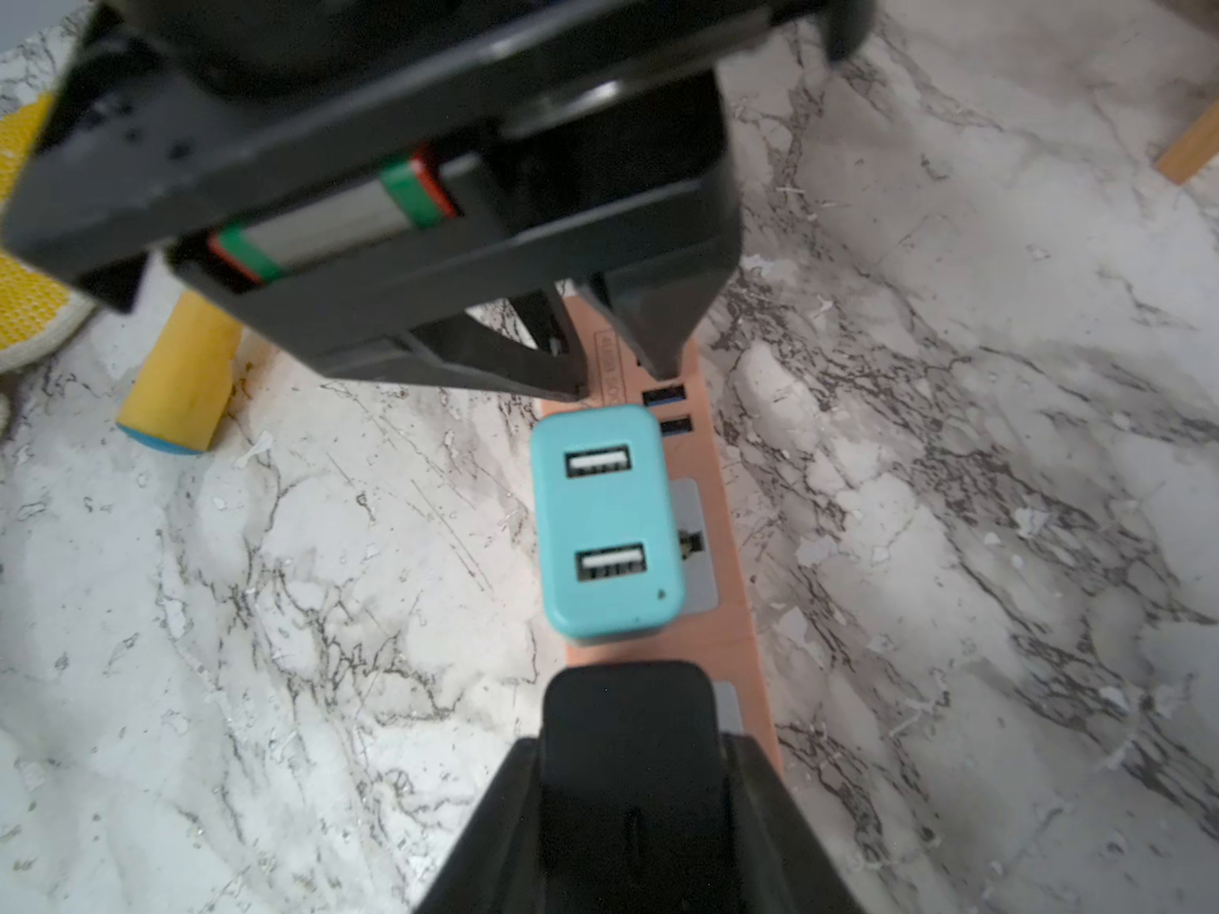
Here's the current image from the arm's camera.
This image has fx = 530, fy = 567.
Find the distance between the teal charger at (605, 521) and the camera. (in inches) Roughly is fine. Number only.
4

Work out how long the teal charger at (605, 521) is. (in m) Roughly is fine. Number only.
0.04

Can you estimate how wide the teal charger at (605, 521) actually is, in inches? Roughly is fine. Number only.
1

